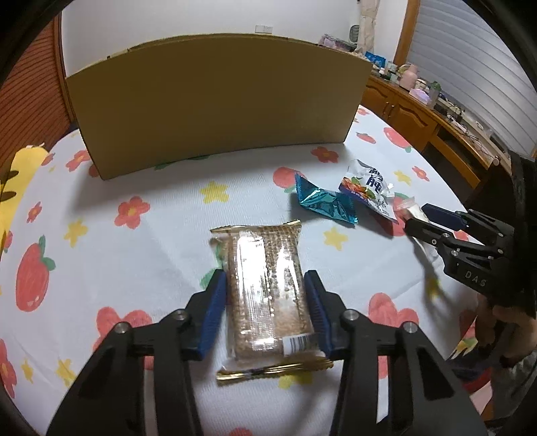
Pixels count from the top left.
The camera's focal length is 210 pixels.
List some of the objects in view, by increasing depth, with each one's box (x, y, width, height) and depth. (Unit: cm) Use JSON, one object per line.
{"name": "brown cardboard box", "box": [67, 34, 305, 145], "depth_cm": 12.8}
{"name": "teal foil candy", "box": [295, 173, 63, 51], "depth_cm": 16.3}
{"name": "pink bottle", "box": [399, 65, 19, 26], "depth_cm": 99.6}
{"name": "wooden cabinet", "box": [384, 96, 53, 56], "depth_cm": 100.2}
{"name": "wooden cabinet", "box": [361, 80, 34, 39], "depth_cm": 116.6}

